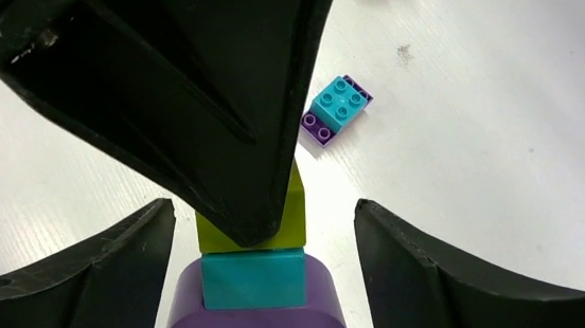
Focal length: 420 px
In a depth map coloured red for near and blue for far, would the purple brick at (316,129) be redder than the cyan brick at (260,278)?
[A] no
[B] yes
Answer: [A] no
With only the camera's flash as light, would the purple brick at (316,129) receive less flash light than the cyan brick at (260,278)?
[A] yes
[B] no
Answer: [A] yes
Viewing this photo on a small screen that starts at the top and scrolls down, which of the cyan brick at (260,278) or the purple brick at (316,129) comes into view last?
[A] the cyan brick
[B] the purple brick
Answer: [A] the cyan brick
